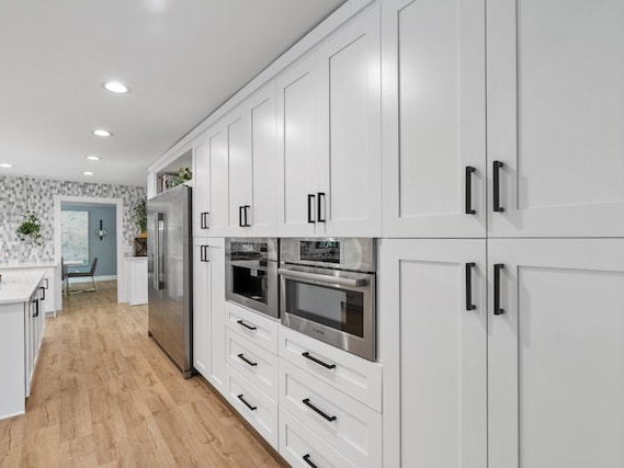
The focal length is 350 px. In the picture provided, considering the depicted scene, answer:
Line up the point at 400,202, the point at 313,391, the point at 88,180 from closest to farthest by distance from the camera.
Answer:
the point at 400,202 → the point at 313,391 → the point at 88,180

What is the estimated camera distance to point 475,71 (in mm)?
1093

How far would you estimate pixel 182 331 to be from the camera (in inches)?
131

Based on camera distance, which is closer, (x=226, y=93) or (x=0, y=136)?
(x=226, y=93)

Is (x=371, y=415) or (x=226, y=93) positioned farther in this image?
(x=226, y=93)

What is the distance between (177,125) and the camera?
127 inches

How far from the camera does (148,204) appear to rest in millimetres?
4395

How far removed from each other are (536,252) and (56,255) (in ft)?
25.9

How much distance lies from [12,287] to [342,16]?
3569 millimetres

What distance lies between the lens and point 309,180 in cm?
178

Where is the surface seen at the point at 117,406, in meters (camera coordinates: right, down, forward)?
(-1.53, 1.35, 2.74)

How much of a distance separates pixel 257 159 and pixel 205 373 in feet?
6.47

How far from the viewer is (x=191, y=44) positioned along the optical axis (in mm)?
1870

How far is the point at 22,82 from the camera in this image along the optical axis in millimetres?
2283

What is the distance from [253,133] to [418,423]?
184cm

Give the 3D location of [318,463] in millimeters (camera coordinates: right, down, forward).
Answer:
(32, 1142, 1760)

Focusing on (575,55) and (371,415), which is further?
(371,415)

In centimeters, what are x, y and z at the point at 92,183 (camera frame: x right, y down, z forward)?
(-444, -102, 702)

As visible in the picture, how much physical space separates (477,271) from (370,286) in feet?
1.51

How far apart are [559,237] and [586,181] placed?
0.48ft

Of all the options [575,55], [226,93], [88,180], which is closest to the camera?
[575,55]

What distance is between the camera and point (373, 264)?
1.45 m

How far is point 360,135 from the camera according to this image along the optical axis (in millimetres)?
1492
